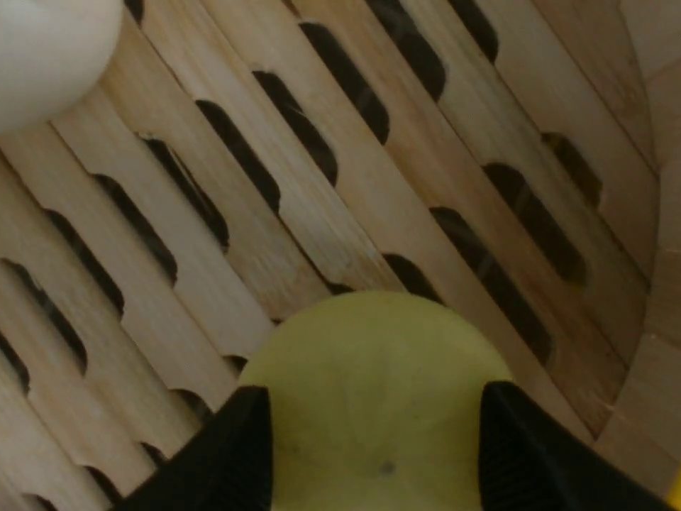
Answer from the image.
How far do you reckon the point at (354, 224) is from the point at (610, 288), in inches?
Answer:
2.3 in
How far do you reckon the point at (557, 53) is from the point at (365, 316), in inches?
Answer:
3.0 in
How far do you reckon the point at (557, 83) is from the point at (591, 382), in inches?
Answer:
2.7 in
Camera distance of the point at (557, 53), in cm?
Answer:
14.4 cm
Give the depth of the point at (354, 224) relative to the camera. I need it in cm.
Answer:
14.7 cm
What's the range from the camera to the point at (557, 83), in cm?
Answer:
14.5 cm
